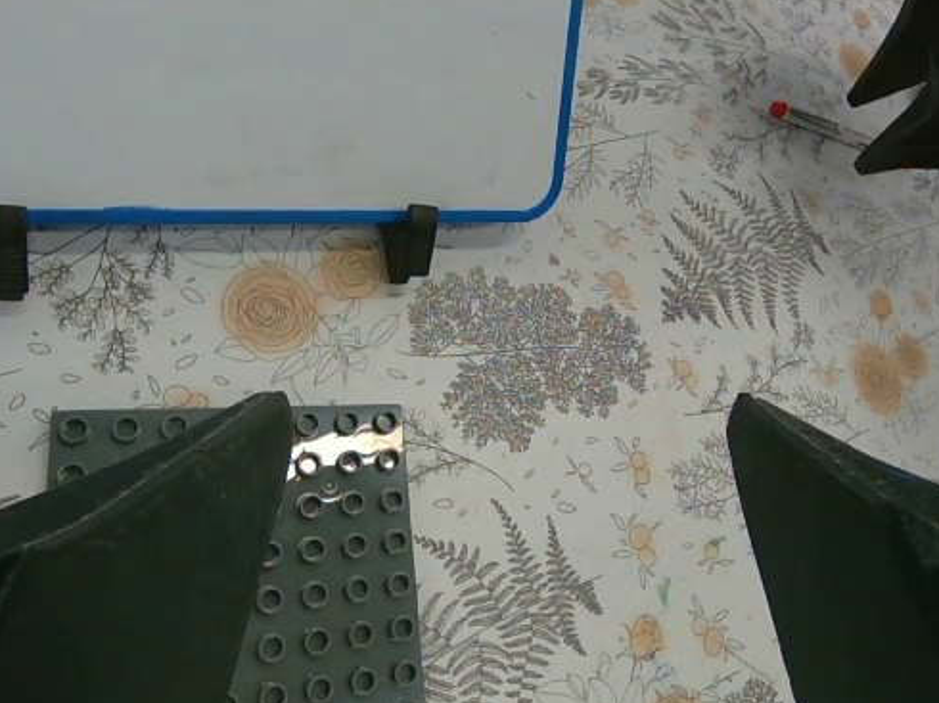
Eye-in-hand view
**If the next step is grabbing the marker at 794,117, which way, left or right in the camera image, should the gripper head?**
right

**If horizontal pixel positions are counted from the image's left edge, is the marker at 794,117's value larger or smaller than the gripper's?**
larger

